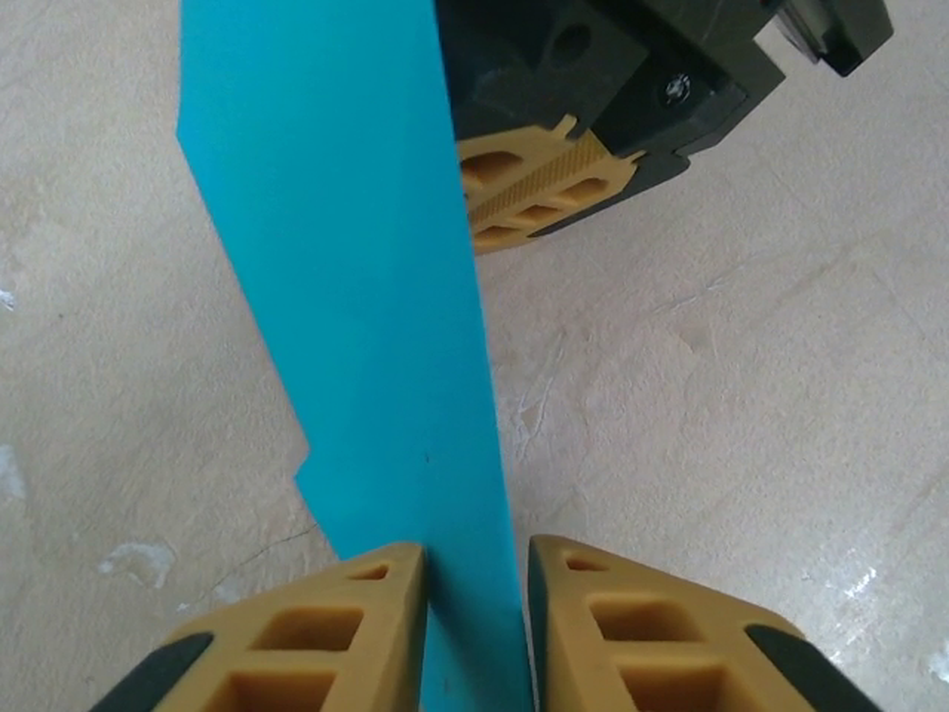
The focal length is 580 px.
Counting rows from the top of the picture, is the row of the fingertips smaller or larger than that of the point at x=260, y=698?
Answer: smaller
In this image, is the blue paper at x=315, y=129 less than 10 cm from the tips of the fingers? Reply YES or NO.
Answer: YES
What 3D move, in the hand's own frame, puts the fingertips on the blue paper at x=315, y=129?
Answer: left: 2.6 cm / up: 6.3 cm / forward: 3.1 cm
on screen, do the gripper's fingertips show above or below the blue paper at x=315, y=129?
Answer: below
